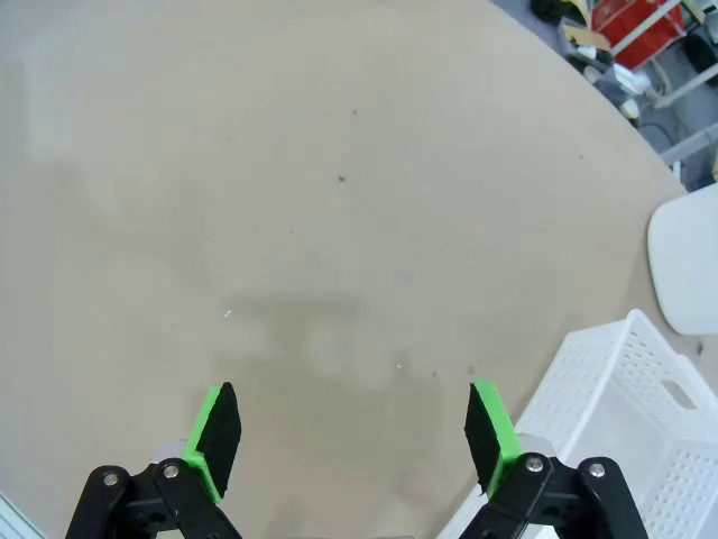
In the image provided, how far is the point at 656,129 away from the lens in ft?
5.081

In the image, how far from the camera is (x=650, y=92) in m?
1.534

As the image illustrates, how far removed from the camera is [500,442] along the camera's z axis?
9.9cm

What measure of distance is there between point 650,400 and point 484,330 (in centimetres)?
16.8

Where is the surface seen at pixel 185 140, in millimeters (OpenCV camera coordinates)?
(-117, -94, 247)

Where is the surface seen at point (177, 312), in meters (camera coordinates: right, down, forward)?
(-0.111, 0.020, 0.233)

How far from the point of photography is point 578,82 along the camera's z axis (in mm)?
320

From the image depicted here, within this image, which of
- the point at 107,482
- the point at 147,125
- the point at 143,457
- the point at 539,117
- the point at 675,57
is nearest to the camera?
the point at 107,482

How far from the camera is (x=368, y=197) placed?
26.5 cm

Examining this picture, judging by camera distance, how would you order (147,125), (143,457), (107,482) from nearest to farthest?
(107,482)
(143,457)
(147,125)

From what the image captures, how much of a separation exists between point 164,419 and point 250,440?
2.21 inches

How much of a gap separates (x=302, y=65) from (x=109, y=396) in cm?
26.5

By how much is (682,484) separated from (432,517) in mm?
242

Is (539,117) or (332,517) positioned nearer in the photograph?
(332,517)

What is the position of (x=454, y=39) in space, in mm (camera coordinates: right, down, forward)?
(81, -205, 298)

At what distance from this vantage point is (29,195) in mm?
221

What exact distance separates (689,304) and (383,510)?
0.298 metres

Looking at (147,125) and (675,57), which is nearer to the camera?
(147,125)

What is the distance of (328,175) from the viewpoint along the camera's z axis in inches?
10.30

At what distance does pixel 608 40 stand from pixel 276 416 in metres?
2.155

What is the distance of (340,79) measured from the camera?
10.76 inches

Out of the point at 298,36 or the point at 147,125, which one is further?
the point at 298,36

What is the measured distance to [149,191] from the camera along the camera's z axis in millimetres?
239
